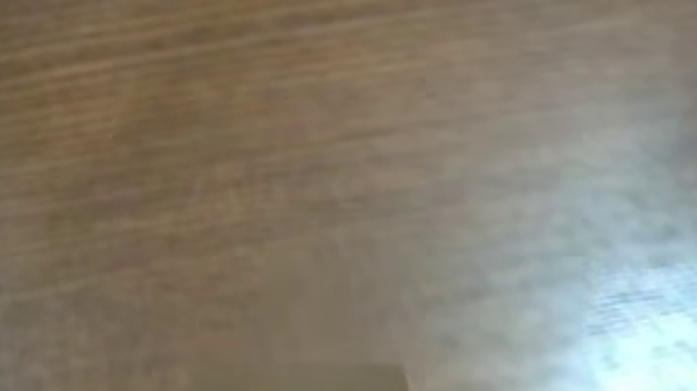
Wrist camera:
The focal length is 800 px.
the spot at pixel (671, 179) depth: 19 centimeters
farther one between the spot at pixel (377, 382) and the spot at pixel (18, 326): The spot at pixel (18, 326)
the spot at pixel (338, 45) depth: 17 centimeters
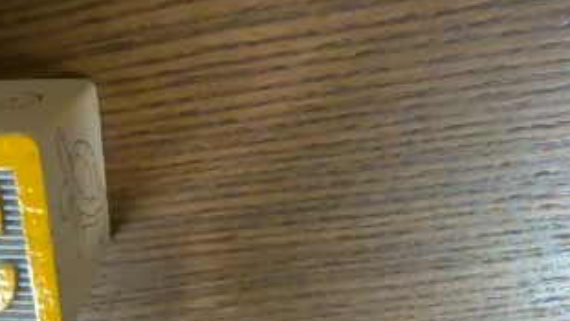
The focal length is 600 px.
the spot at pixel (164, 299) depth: 11 centimeters
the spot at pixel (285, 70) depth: 9 centimeters
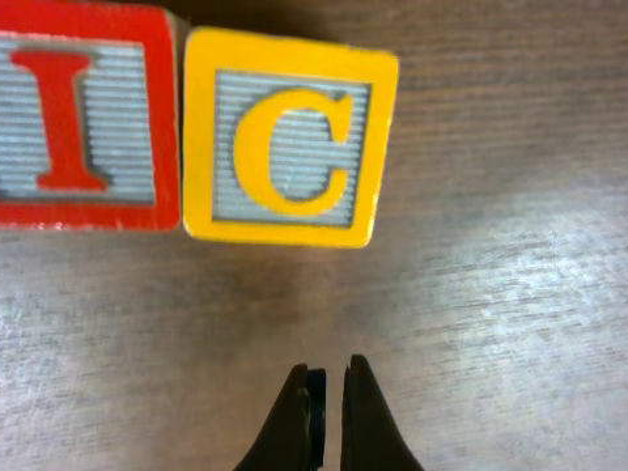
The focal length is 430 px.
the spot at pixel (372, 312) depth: 11 centimeters
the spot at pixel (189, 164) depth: 6 centimeters
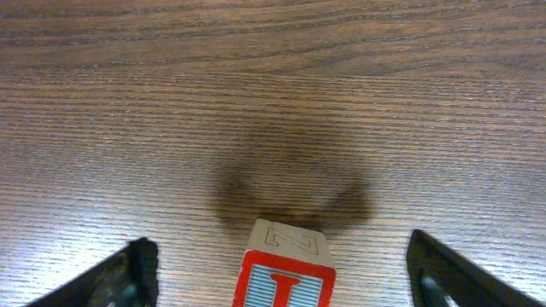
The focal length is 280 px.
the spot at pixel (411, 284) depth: 9 centimeters
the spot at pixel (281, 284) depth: 9 centimeters
